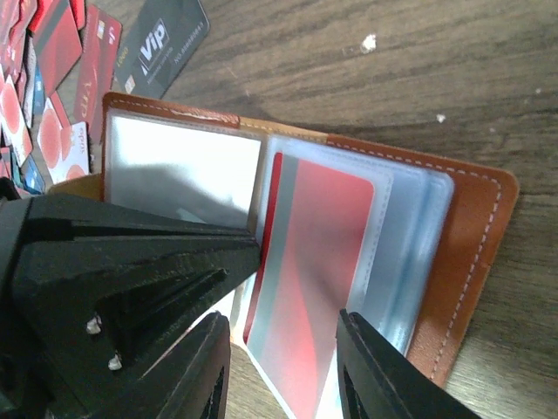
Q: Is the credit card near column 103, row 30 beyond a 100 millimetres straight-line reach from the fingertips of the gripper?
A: yep
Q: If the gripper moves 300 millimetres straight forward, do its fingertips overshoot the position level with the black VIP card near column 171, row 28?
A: yep
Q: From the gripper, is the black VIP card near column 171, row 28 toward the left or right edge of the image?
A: left
